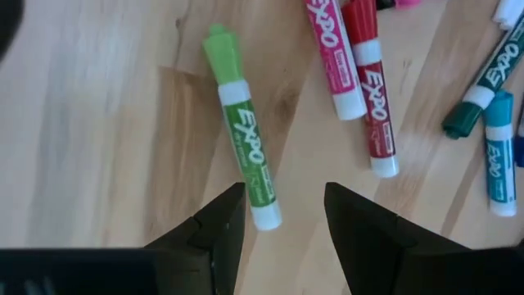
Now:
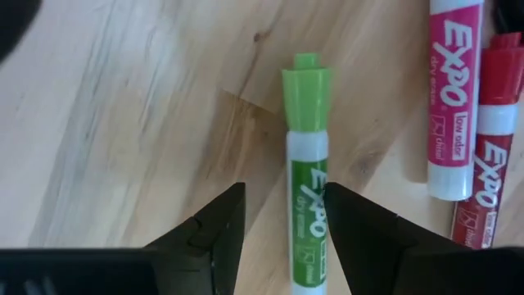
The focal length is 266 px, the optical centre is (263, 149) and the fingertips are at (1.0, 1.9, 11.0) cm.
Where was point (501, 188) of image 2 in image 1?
[386, 102]
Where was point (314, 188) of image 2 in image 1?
[244, 124]
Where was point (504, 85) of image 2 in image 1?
[364, 26]
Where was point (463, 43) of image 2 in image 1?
[323, 1]
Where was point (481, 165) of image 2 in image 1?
[367, 88]
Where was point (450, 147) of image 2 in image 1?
[339, 77]
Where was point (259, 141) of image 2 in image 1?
[199, 101]
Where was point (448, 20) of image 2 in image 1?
out of view
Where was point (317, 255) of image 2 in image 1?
[261, 178]
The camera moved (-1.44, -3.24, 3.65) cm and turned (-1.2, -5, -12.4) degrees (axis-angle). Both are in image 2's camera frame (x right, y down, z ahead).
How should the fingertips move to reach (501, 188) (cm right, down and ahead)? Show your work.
Same point in image 1: (386, 102)
Lens distortion: small
Corrected for the turn = (386, 102) rotated by (1.2, 5, 12.4) degrees = (424, 125)
Parallax in x = 424 - 501 = -77 px
Pixels from centre = 424 - 263 = 161 px
Depth = (focal length * move right - pixels from centre * move ahead) / parallax = (266 * (-1.44) - 161 * 3.65) / (-77) = (-383.04 - 587.65) / (-77) = -970.69 / (-77) = 12.6 cm
Right of the camera = (x - centre x) * depth / focal length = (501 - 263) * 12.6 / 266 = 11.3 cm
Down from the camera = (y - centre y) * depth / focal length = (188 - 149) * 12.6 / 266 = 1.8 cm
Offset = (right, down, depth) - fingertips = (11.3, 1.8, 12.6) - (1.0, 1.9, 11.0) = (10.3, -0.1, 1.6) cm
Between the fingers? no
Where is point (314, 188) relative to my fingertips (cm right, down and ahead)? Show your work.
Same point in image 1: (244, 124)
Lens distortion: small
Corrected for the turn = (244, 124) rotated by (1.2, 5, 12.4) degrees = (273, 117)
Parallax in y = 117 - 188 = -71 px
Pixels from centre = 117 - 149 = -32 px
Depth = (focal length * move down - pixels from centre * move ahead) / parallax = (266 * (-3.24) - (-32) * 3.65) / (-71) = (-861.84 - (-116.8)) / (-71) = -745.04 / (-71) = 10.5 cm
Right of the camera = (x - centre x) * depth / focal length = (314 - 263) * 10.5 / 266 = 2.0 cm
Down from the camera = (y - centre y) * depth / focal length = (188 - 149) * 10.5 / 266 = 1.5 cm
Offset = (right, down, depth) - fingertips = (2.0, 1.5, 10.5) - (1.0, 1.9, 11.0) = (1.0, -0.4, -0.5) cm
Between the fingers? yes
